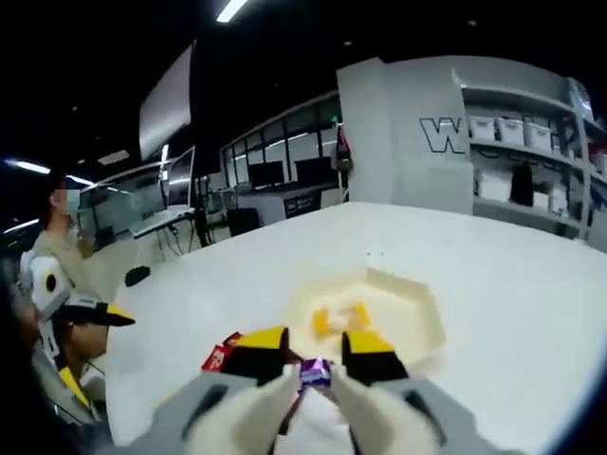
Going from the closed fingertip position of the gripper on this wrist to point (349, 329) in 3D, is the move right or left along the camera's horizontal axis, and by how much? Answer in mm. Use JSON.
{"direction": "right", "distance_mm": 33}

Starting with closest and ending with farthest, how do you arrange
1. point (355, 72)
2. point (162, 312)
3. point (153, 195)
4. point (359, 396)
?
point (359, 396), point (162, 312), point (355, 72), point (153, 195)

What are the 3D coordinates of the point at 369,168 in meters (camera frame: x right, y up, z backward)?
(0.724, 0.905, -2.362)

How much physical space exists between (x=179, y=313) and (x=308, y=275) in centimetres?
26.9

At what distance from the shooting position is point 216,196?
4.45 meters

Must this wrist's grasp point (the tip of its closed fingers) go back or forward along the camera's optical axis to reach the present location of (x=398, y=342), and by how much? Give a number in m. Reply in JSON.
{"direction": "forward", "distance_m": 0.074}

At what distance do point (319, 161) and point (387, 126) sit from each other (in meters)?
1.38

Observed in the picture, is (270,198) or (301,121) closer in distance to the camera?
(270,198)

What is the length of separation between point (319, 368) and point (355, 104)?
2819 mm

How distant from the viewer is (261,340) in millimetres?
83

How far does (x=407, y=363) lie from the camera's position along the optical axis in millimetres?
153

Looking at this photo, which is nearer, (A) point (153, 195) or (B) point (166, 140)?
(B) point (166, 140)

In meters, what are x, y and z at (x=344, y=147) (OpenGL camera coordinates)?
(0.415, 1.192, -2.373)

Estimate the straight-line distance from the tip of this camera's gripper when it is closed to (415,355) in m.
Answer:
0.13

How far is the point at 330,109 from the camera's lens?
296.3cm

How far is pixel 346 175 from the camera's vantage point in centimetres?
260.5

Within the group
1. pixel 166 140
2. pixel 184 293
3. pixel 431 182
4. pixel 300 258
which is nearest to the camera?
pixel 184 293

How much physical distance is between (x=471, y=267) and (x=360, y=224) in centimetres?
42.9

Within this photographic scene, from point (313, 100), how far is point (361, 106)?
1.25 m

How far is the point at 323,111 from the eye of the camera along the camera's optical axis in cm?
305.4

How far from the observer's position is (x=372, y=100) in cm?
200.1

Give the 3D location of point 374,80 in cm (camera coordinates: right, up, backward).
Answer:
(78.7, 204.2, -185.7)

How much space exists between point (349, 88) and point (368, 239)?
258.0 cm

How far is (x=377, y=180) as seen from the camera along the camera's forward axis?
7.699 feet

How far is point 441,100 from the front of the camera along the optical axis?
5.150ft

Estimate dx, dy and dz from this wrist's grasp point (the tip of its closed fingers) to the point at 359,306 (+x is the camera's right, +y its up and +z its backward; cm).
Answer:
(5.2, -3.7, -12.6)
